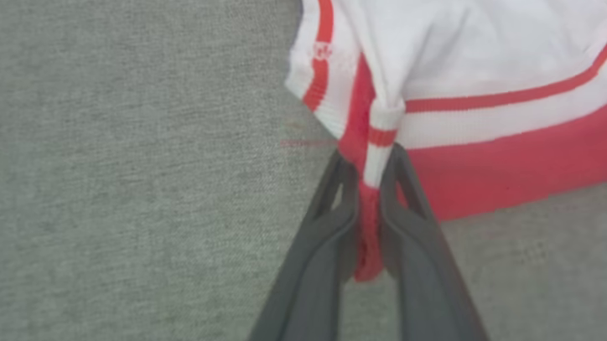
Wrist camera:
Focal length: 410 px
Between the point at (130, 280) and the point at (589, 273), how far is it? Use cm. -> Roughly 16 centimeters
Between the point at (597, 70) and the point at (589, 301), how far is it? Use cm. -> Roughly 9 centimeters
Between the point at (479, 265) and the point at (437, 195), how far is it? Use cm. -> Roughly 3 centimeters
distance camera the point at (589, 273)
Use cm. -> Roughly 14 centimeters
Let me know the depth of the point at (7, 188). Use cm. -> Roughly 17 centimeters
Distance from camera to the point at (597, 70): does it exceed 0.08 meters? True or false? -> True
